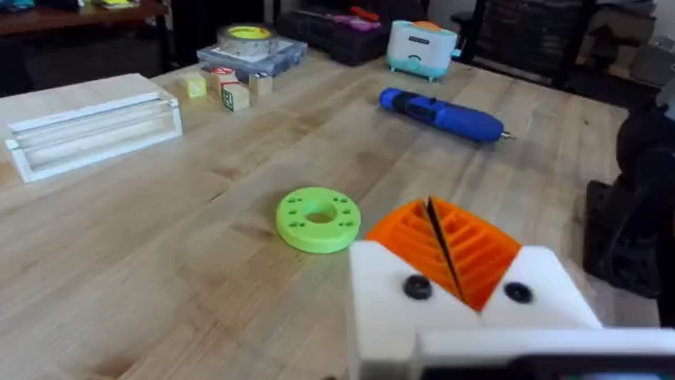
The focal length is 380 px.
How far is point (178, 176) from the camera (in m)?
0.46
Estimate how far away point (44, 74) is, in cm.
257.9
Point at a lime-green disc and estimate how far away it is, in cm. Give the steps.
Pixel: (317, 211)
Edge pixels: (276, 220), (360, 220)
Apparent size = 360 - 276 = 84 px
Actual size: about 8.5 cm
Distance = focal length * actual size / apparent size = 380 * 8.5 / 84 = 38.5 cm
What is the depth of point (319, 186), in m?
0.47
